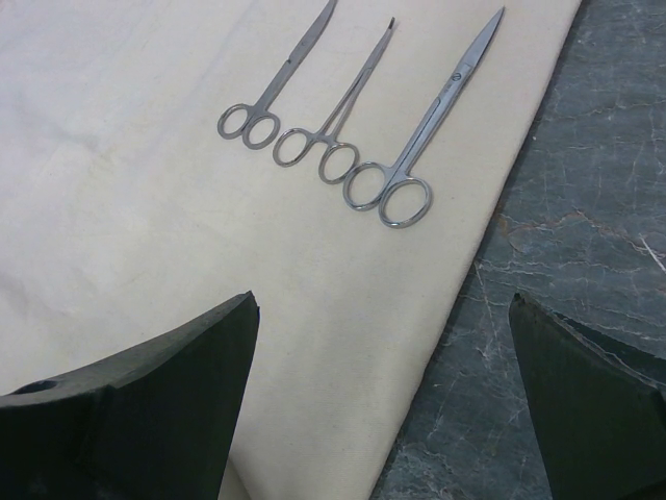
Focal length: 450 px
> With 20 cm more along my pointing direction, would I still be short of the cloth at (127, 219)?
no
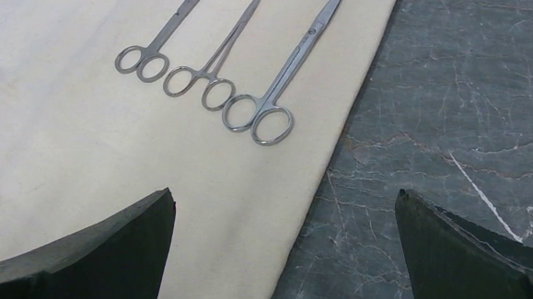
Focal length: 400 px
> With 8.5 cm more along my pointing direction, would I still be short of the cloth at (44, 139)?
yes
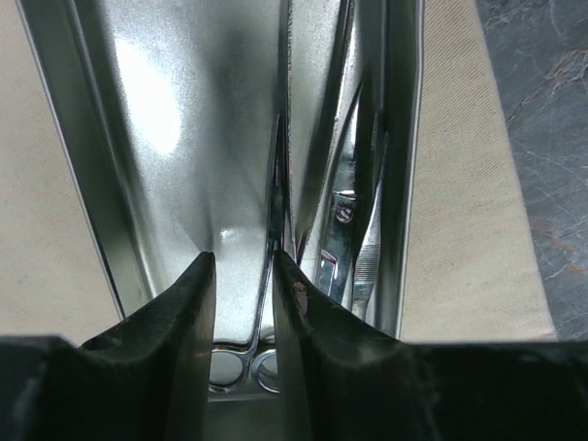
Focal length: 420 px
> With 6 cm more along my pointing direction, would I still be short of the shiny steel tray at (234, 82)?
no
